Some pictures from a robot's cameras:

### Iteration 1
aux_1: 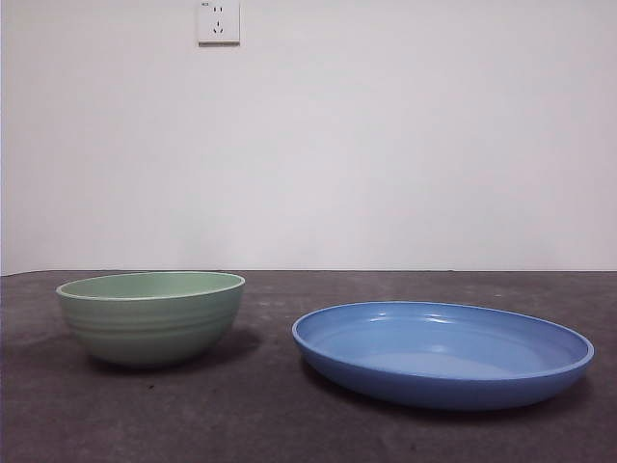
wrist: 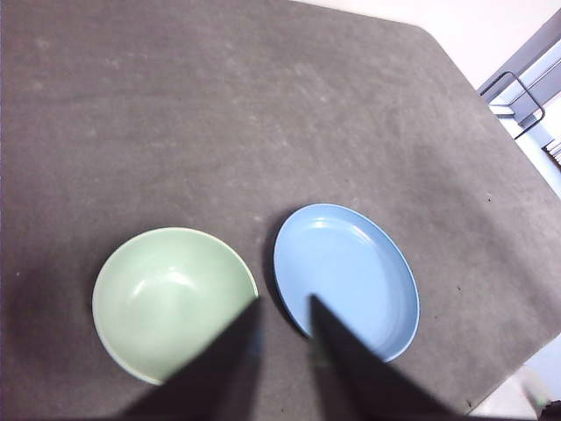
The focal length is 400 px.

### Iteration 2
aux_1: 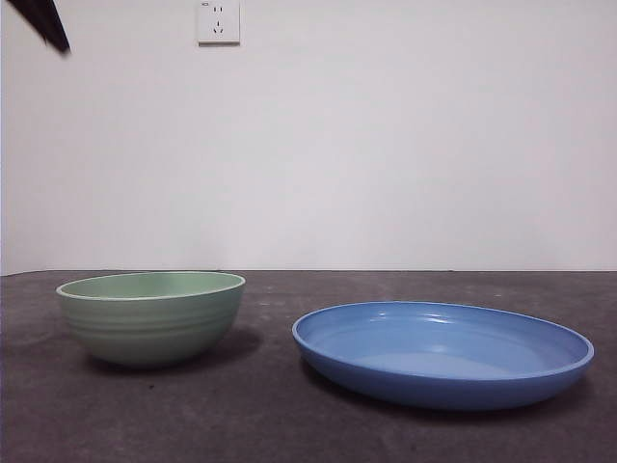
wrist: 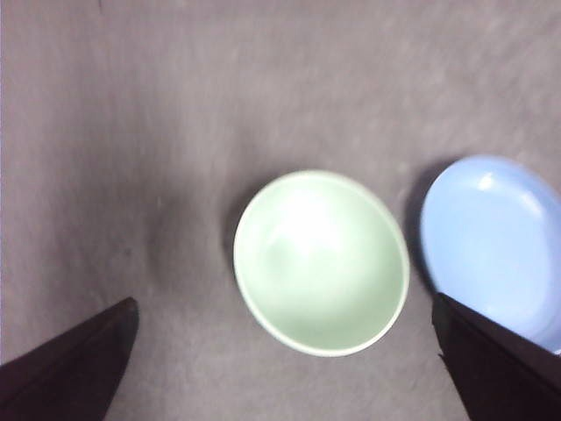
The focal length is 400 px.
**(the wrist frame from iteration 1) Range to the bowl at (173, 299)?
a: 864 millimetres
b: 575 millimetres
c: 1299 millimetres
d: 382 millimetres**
d

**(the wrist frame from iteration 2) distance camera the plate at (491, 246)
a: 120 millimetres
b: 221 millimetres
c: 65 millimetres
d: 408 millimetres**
d

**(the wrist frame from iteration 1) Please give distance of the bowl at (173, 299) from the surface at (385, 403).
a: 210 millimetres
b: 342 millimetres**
b

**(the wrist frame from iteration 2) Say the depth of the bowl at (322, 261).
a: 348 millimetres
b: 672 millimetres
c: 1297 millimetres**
a

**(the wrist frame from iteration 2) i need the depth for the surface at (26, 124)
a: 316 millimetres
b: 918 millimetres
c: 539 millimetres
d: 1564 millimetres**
a

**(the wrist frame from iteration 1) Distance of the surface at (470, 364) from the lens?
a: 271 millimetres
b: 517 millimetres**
b

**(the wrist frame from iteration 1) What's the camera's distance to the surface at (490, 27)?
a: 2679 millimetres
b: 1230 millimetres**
b

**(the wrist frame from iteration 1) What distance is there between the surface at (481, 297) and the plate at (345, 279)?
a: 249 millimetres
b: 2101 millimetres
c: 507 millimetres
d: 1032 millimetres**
a

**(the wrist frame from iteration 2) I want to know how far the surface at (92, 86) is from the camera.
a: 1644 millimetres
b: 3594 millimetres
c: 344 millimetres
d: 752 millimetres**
c

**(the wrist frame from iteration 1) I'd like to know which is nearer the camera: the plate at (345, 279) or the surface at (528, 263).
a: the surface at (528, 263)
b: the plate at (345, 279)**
b

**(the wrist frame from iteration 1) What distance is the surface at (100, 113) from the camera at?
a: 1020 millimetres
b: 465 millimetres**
b

